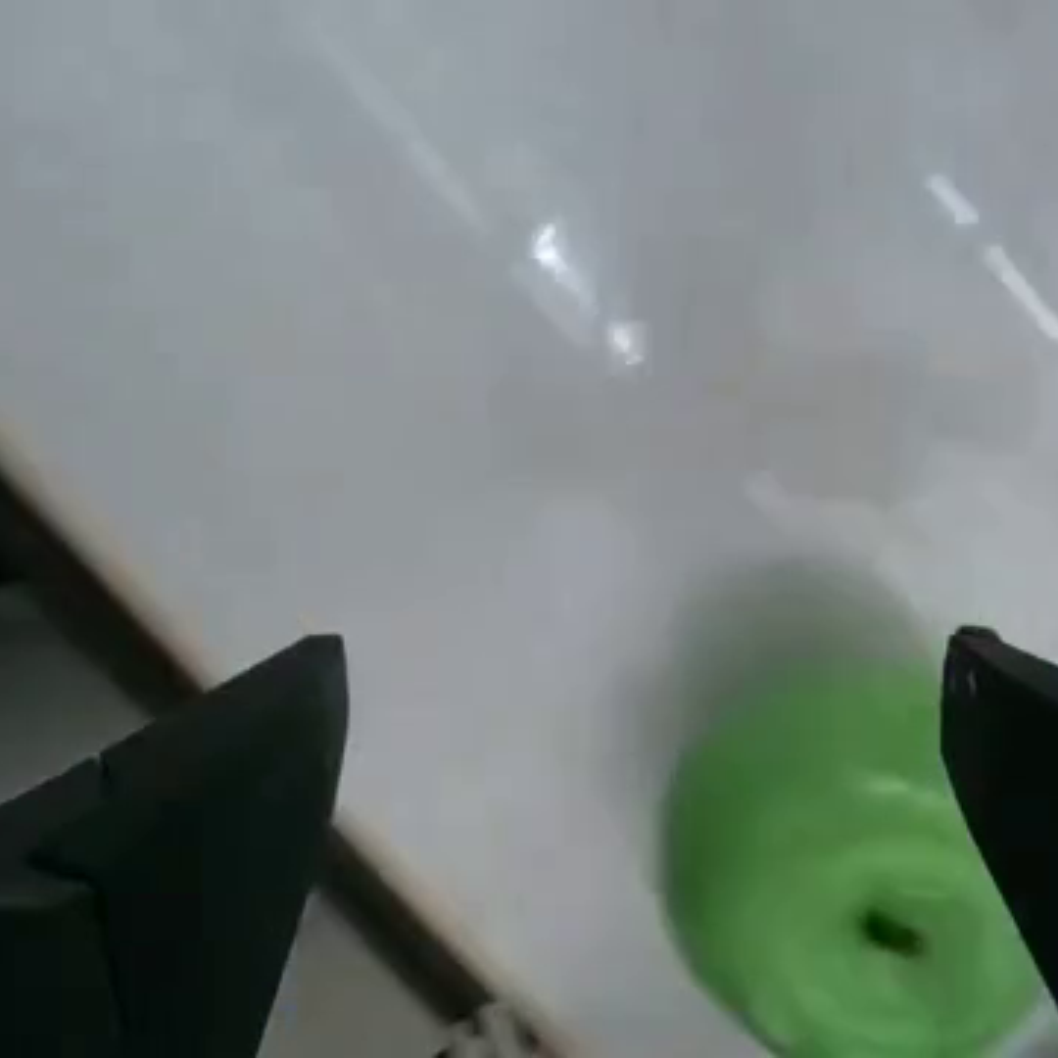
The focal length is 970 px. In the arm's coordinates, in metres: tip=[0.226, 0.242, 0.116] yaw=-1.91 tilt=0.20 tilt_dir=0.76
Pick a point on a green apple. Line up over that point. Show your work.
Green apple: at (853, 921)
Going straight down, the gripper lands at: (713, 464)
Offset right in the picture ~ 0.031 m
Offset up in the picture ~ -0.067 m
Picture right, in the arm's axes = (cos(yaw), sin(yaw)) = (cos(-1.91), sin(-1.91)) = (-0.333, -0.943)
Picture up, in the arm's axes = (-sin(yaw), cos(yaw)) = (0.943, -0.333)
Move = offset right * picture right + offset up * picture up = 0.031 * (-0.333, -0.943) + (-0.067) * (0.943, -0.333) = (-0.074, -0.007) m
Goal = tip + move = (0.226, 0.242) + (-0.074, -0.007) = (0.152, 0.235) m
Distance to move = sqrt((-0.074)**2 + (-0.007)**2) = 0.074 m
Lined up before the move (within 0.02 m)? 0.074 >= 0.02, so no
